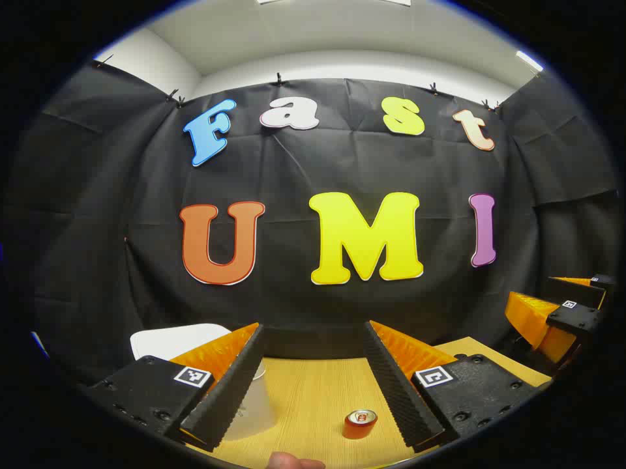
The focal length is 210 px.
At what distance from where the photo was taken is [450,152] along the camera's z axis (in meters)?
0.600

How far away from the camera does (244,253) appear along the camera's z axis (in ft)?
1.959

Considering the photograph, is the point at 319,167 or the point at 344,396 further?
the point at 319,167

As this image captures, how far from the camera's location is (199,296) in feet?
1.890

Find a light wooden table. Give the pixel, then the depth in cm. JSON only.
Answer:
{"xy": [309, 397], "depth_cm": 38.8}

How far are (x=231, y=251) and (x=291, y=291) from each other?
227 millimetres

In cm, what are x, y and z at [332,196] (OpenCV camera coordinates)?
(5.8, -12.8, 60.4)

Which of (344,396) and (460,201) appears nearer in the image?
(344,396)

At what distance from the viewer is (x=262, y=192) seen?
2.073 ft

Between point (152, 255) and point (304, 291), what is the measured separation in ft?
1.852

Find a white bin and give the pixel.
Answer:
(250,408)

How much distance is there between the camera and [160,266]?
58.1 centimetres

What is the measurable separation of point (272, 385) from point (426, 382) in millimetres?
598

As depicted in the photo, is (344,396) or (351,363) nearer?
(344,396)

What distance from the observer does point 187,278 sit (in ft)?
1.910

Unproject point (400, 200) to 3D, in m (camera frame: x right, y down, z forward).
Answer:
(0.267, -0.122, 0.595)

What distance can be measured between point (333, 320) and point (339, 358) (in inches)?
7.37

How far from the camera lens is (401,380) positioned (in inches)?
2.44

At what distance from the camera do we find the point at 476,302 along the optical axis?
552 mm

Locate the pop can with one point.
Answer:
[360,423]
